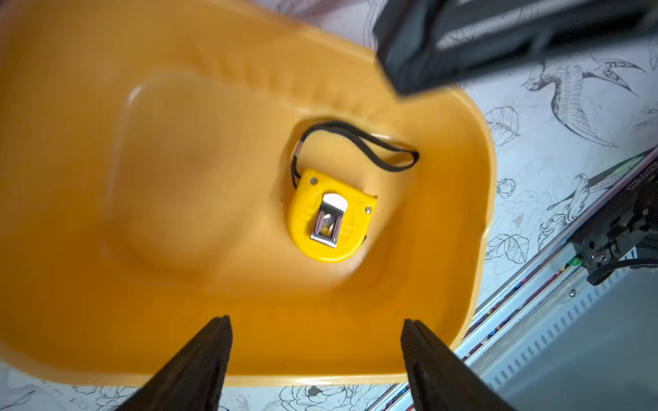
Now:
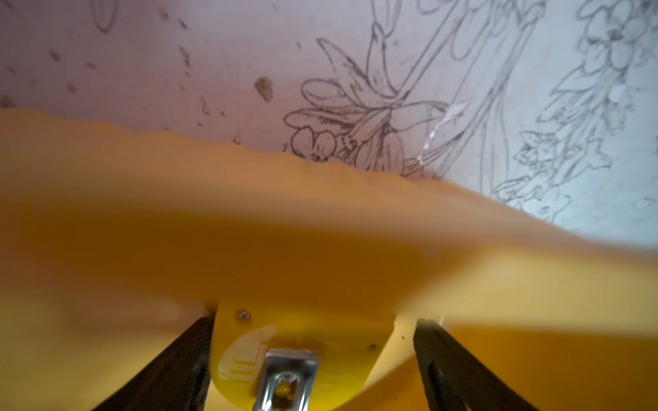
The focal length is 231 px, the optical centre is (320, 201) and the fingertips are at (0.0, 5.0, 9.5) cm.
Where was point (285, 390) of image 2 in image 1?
[327, 230]
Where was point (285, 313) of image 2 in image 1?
[332, 183]
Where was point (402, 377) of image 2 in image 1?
[386, 250]
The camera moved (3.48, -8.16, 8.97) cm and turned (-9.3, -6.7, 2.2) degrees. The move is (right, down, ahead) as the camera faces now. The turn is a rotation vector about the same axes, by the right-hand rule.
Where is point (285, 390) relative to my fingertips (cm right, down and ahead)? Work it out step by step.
Match in image 1: (327, 230)
Lens distortion: small
Corrected for the turn = (327, 230) rotated by (9.3, 6.7, -2.2) degrees = (355, 192)
Disparity in y = 192 - 390 = -198 px
Pixels from centre = 192 - 201 = -9 px
Depth = (focal length * move down - pixels from centre * move ahead) / disparity = (231 * (-8.16) - (-9) * 8.97) / (-198) = (-1884.96 - (-80.73)) / (-198) = -1804.23 / (-198) = 9.1 cm
Right of the camera ≈ -1.4 cm
Down from the camera ≈ 7.0 cm
From the fingertips = (right, down, depth) - fingertips = (-1.4, 7.0, 9.1) - (0.0, 5.0, 9.5) = (-1.4, 2.0, -0.4) cm
Is that point where the fingertips would close? maybe
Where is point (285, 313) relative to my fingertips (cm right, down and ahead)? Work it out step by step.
Match in image 1: (332, 183)
Lens distortion: small
Corrected for the turn = (332, 183) rotated by (9.3, 6.7, -2.2) degrees = (359, 143)
Disparity in y = 143 - 313 = -170 px
Pixels from centre = 143 - 201 = -58 px
Depth = (focal length * move down - pixels from centre * move ahead) / disparity = (231 * (-8.16) - (-58) * 8.97) / (-170) = (-1884.96 - (-520.26)) / (-170) = -1364.7 / (-170) = 8.0 cm
Right of the camera ≈ -1.2 cm
Down from the camera ≈ 3.6 cm
From the fingertips = (right, down, depth) - fingertips = (-1.2, 3.6, 8.0) - (0.0, 5.0, 9.5) = (-1.2, -1.4, -1.5) cm
Is that point where the fingertips would close? no
